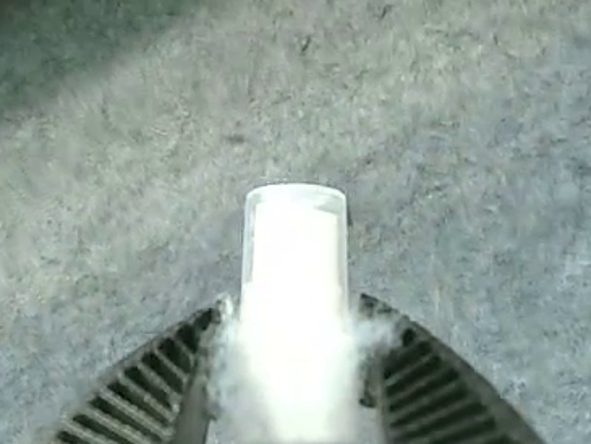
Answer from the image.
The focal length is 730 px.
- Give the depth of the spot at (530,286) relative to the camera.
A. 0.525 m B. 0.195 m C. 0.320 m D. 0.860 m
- C. 0.320 m
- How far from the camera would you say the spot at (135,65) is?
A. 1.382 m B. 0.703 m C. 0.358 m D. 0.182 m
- C. 0.358 m
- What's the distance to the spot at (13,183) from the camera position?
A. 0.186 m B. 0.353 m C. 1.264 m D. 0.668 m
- B. 0.353 m
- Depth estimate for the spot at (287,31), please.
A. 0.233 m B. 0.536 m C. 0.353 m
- C. 0.353 m
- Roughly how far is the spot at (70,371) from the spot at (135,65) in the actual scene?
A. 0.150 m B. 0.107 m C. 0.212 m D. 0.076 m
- A. 0.150 m
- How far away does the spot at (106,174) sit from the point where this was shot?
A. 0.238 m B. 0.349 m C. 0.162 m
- B. 0.349 m
